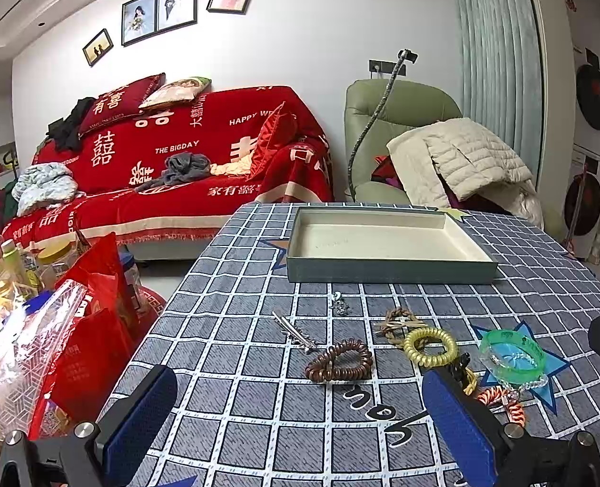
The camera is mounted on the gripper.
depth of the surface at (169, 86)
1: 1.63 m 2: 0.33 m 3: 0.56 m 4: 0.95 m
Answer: 1: 1.63 m
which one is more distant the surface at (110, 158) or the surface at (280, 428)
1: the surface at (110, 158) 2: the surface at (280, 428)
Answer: 1: the surface at (110, 158)
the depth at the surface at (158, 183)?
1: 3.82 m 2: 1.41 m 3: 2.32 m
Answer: 2: 1.41 m
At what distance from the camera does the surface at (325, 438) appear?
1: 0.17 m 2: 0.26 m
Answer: 1: 0.17 m
